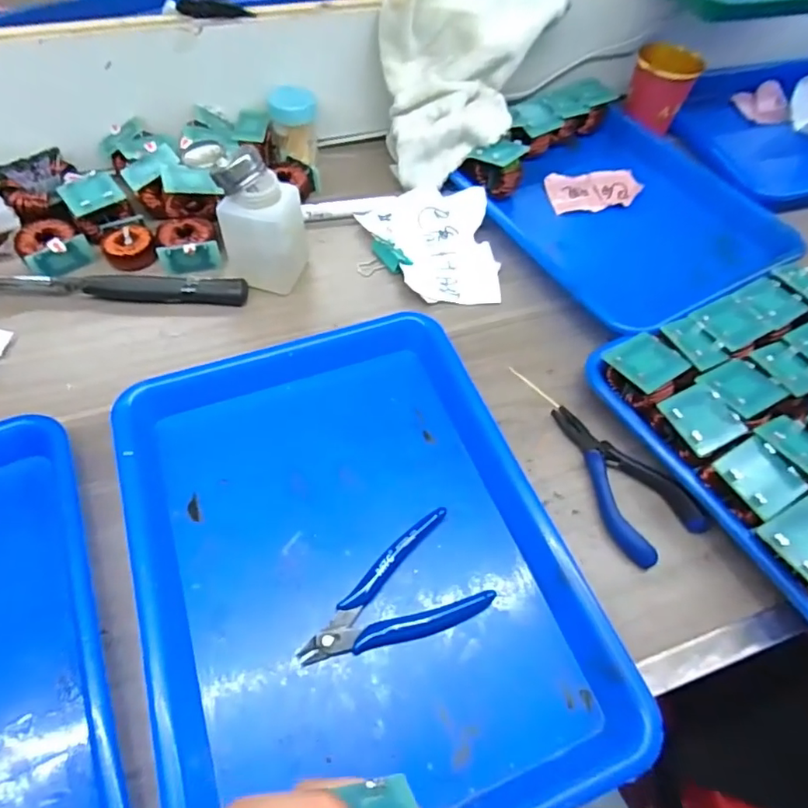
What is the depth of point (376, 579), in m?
0.33
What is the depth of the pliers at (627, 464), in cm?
38.5
